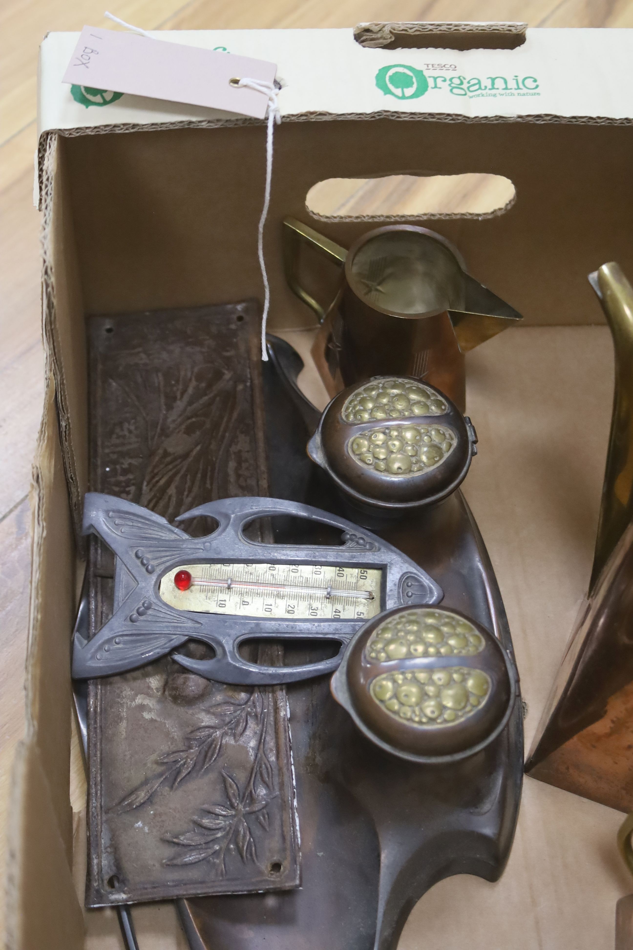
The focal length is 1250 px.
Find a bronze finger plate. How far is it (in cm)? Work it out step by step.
Location: (167, 715)
Opposite edges: (172, 312), (191, 891)
Size in pixels = sqrt((191 - 172)^2 + (891 - 312)^2) = 579 px
Actual size: about 25.4 cm
Depth = focal length * actual size / size in pixels = 1250 * 25.4 / 579 = 54.8 cm
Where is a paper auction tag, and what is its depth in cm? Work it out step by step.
Location: (168, 70)
Opposite edges: (73, 53), (270, 82)
Size in pixels = sqrt((270 - 73)^2 + (82 - 53)^2) = 199 px
Actual size: about 9.1 cm
Depth = focal length * actual size / size in pixels = 1250 * 9.1 / 199 = 57.2 cm
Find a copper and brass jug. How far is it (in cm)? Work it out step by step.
Location: (398, 307)
Opposite edges: (286, 269), (494, 335)
Size in pixels = sqrt((494 - 286)^2 + (335 - 269)^2) = 218 px
Actual size: about 11.1 cm
Depth = focal length * actual size / size in pixels = 1250 * 11.1 / 218 = 63.6 cm
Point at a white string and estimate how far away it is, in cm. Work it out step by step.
Location: (269, 161)
Opposite edges: (146, 30), (266, 361)
Size in pixels = sqrt((266 - 146)^2 + (361 - 30)^2) = 352 px
Actual size: about 16.1 cm
Depth = focal length * actual size / size in pixels = 1250 * 16.1 / 352 = 57.2 cm
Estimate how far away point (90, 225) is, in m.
0.63
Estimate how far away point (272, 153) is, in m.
0.60
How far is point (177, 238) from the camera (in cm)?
64.9
